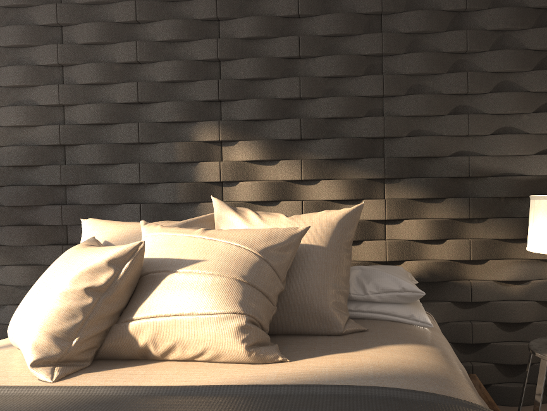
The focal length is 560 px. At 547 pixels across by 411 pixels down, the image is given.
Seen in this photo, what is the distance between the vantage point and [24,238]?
9.46 ft

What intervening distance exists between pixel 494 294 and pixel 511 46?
119cm

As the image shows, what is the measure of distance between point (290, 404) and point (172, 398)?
29 centimetres

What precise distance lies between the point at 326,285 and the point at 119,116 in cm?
146

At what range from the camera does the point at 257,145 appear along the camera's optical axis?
8.90ft

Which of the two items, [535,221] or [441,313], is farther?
[441,313]

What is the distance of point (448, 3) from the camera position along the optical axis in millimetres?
2588

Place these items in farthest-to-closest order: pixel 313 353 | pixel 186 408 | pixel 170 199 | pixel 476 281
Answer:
pixel 170 199 → pixel 476 281 → pixel 313 353 → pixel 186 408

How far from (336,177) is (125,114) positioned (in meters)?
1.09

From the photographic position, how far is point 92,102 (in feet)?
9.38

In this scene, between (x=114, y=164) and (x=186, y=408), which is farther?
(x=114, y=164)

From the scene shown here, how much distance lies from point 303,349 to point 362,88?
1376 millimetres

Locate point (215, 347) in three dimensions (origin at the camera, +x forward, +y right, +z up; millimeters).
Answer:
(1665, -171, -418)

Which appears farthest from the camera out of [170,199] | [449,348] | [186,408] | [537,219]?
[170,199]

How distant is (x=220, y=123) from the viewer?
8.98 ft

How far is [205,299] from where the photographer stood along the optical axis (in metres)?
1.70

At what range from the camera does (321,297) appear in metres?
1.97

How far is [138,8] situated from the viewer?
2.79 meters

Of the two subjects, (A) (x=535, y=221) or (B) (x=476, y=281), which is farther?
(B) (x=476, y=281)

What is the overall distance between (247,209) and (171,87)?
2.99ft

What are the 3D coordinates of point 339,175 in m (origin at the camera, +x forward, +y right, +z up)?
(2.70, 0.32, 0.15)

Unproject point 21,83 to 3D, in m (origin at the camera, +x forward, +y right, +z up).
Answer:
(2.87, -1.24, 0.61)

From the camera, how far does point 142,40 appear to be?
9.28 feet
